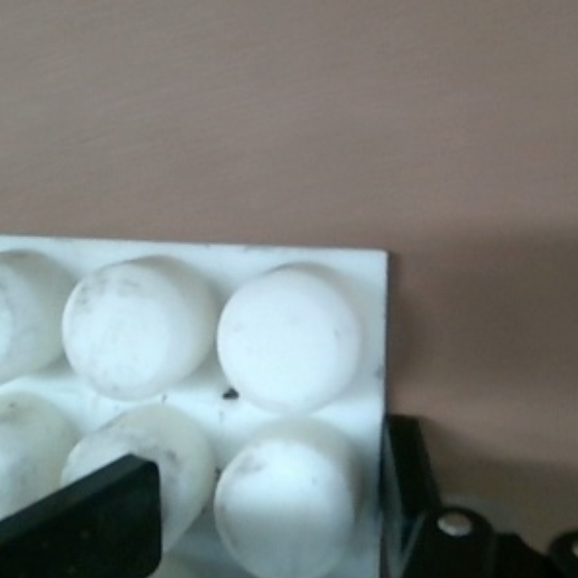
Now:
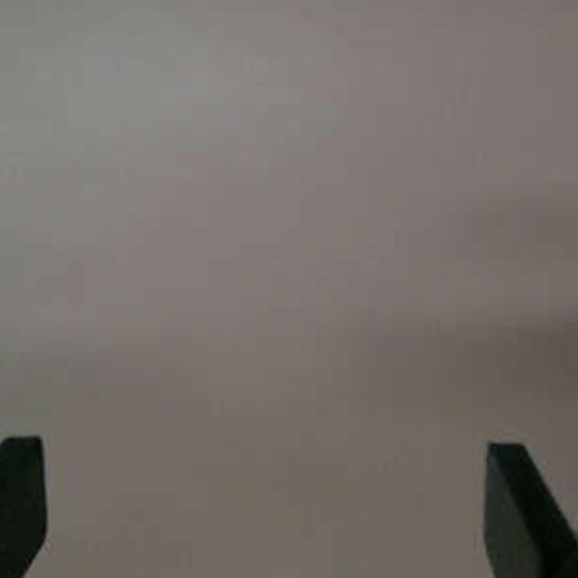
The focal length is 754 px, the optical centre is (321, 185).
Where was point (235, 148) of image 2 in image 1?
out of view
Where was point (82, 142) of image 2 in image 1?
out of view
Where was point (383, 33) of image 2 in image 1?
out of view
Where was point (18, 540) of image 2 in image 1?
on the gripper
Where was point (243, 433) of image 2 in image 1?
out of view
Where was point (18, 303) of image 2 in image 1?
out of view
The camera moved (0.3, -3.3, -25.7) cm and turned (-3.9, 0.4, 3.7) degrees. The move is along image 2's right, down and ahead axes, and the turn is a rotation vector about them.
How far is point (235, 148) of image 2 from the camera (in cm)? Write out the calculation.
In image 1: out of view, so can't triangulate
Depth by eye ≈ 42.5 cm
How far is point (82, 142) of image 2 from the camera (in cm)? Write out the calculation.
In image 1: out of view, so can't triangulate
Depth by eye ≈ 44.2 cm
